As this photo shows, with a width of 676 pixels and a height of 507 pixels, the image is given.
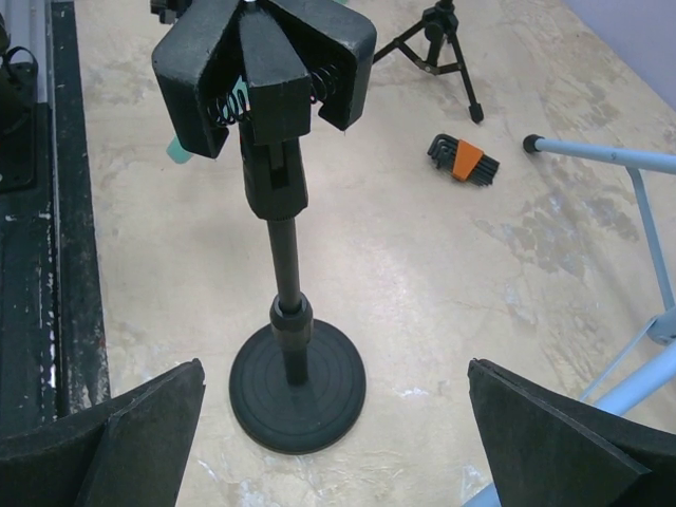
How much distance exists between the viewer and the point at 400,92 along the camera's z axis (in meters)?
0.572

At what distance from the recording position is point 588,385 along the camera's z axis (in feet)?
1.257

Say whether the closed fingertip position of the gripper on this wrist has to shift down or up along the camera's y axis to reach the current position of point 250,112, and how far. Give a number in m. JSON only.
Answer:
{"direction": "up", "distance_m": 0.071}

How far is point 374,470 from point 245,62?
319 mm

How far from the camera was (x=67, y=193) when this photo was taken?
1.542ft

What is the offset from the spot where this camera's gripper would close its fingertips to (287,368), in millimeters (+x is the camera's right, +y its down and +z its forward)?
(-35, 43, 178)

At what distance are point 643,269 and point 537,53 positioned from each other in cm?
34.7

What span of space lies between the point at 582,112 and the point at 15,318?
0.652m

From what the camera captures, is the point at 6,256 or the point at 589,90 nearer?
the point at 6,256

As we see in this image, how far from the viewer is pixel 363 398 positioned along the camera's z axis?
362mm

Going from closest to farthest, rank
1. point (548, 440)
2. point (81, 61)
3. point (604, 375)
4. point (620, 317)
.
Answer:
1. point (548, 440)
2. point (604, 375)
3. point (620, 317)
4. point (81, 61)

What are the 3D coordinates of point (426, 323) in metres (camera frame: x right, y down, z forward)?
(0.079, 0.063, 0.407)

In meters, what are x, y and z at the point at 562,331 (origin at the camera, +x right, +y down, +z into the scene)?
(0.203, 0.070, 0.409)

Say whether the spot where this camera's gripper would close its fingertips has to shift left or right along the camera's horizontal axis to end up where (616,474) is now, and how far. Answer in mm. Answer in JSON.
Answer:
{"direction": "right", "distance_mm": 43}

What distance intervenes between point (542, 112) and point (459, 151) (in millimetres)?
151

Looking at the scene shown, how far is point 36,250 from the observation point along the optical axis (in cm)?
42.8

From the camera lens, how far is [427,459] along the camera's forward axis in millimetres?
347

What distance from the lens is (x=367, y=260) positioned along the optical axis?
0.440 metres

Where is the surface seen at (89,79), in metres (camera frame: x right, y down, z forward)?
(-0.305, -0.213, 0.563)

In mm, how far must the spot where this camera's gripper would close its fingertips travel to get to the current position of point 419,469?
243

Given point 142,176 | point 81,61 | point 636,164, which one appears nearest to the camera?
point 636,164

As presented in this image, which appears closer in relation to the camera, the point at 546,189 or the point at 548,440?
the point at 548,440

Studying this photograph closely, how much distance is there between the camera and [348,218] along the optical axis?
0.465 m

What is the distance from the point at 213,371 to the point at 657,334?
13.62 inches

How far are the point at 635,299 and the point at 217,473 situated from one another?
0.403 metres

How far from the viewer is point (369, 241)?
1.482 feet

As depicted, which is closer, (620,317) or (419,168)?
(620,317)
